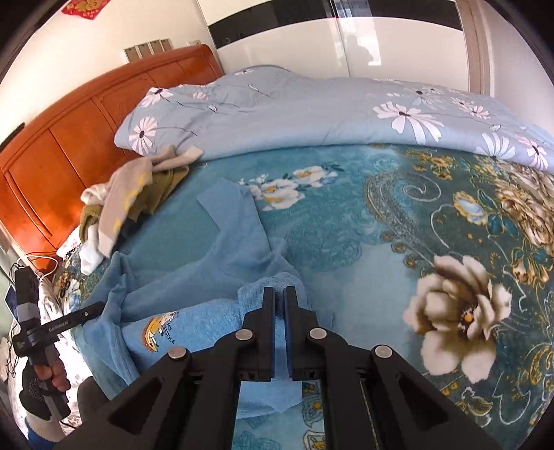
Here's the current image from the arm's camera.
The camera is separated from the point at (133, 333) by 6 in.
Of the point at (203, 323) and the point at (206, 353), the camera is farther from the point at (203, 323).
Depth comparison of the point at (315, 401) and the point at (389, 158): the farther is the point at (389, 158).
